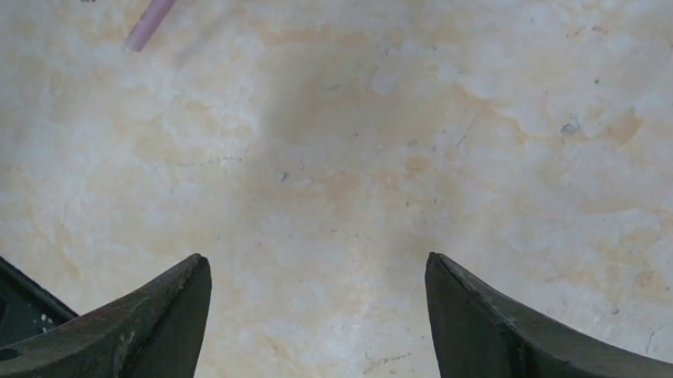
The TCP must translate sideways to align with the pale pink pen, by 12.0 centimetres left.
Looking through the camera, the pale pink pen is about 32.6 centimetres away.
